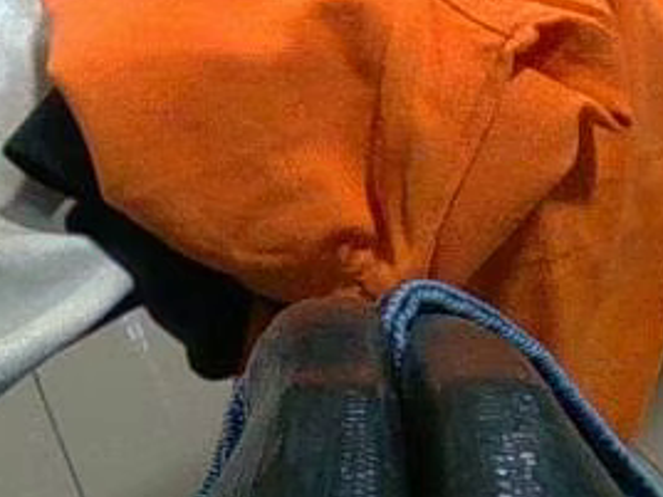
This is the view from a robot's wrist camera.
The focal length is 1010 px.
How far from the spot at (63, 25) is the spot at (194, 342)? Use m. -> 0.113
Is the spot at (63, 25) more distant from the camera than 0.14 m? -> yes
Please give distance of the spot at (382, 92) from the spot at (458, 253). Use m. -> 0.056
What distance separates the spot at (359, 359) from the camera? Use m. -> 0.077
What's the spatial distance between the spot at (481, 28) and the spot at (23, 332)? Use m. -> 0.170
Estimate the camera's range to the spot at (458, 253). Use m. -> 0.316
